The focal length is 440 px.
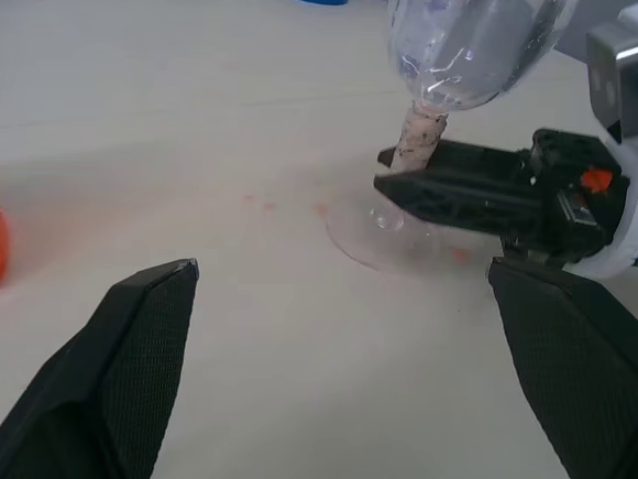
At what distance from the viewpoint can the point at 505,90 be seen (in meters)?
0.168

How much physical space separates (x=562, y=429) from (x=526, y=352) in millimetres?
16

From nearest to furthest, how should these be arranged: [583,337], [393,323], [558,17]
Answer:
[583,337], [558,17], [393,323]

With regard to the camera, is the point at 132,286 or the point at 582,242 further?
the point at 582,242

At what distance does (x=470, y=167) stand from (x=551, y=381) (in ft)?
0.487

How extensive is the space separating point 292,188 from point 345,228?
44 mm

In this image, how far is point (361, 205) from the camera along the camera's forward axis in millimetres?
269

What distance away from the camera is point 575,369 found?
7.2 centimetres

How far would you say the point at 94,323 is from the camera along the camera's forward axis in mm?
68

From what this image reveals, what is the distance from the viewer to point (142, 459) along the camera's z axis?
6.9 cm

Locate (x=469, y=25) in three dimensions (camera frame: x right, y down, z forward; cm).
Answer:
(5.4, -7.7, 15.4)

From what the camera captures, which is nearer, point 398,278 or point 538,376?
point 538,376

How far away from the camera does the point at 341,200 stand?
267mm

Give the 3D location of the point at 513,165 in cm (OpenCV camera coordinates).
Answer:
(9.5, -3.6, 21.4)

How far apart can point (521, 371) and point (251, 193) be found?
0.191m

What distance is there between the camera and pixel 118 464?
0.062 m

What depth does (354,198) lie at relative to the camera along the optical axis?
272 mm

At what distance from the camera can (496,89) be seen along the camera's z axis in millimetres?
166

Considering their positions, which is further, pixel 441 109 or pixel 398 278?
pixel 398 278

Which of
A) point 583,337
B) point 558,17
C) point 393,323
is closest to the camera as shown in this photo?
point 583,337

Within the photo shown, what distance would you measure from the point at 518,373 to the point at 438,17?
12.8cm

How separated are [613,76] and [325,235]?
14.5cm

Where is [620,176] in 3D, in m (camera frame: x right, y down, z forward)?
(0.125, -0.026, 0.180)
